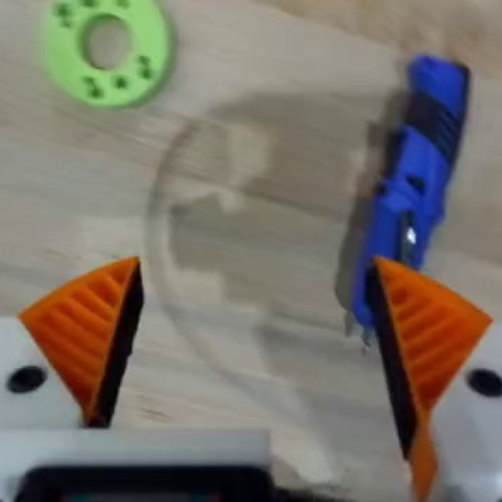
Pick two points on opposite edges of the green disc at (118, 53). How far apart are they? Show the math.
Physical size ≈ 8.8 cm
Edge pixels: (42, 53), (170, 53)
Apparent size = 170 − 42 = 128 px
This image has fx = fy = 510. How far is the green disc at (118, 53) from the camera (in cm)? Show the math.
Depth = focal length × physical size ÷ apparent size = 510 × 8.8 ÷ 128 = 35.1 cm
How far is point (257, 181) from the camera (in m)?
0.393
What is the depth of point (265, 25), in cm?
37.1
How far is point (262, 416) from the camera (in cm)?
43.4
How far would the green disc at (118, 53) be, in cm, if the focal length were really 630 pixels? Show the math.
Depth = focal length × physical size ÷ apparent size = 630 × 8.8 ÷ 128 = 43.3 cm
